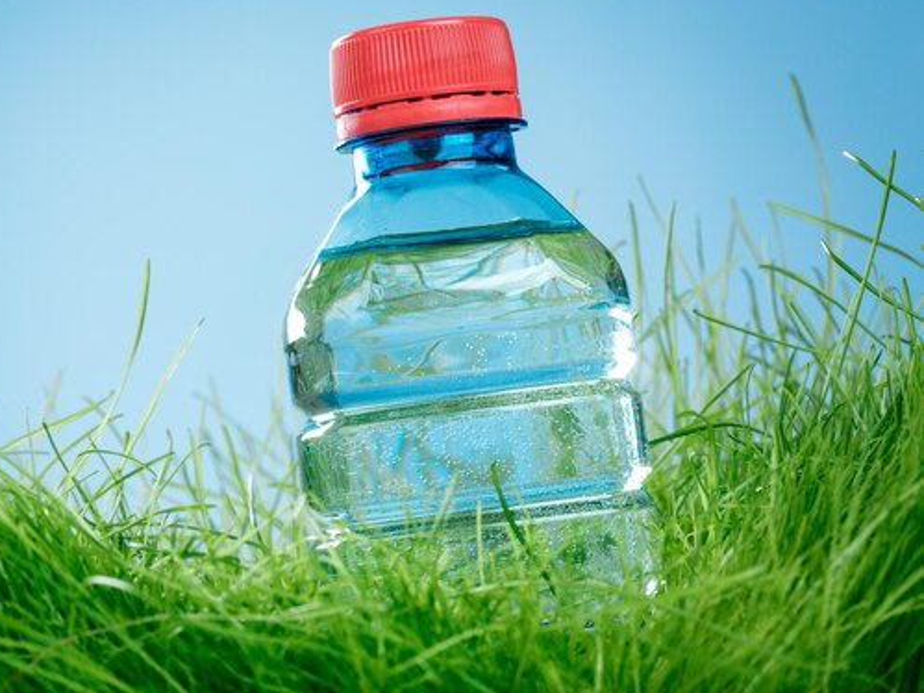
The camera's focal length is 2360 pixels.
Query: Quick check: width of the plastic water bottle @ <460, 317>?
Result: Roughly 6.0 centimeters
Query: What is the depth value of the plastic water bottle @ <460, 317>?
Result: Roughly 41.3 centimeters
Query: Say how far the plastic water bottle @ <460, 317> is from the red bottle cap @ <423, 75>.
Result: Roughly 5.3 centimeters
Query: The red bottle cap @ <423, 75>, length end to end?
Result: Roughly 2.9 centimeters
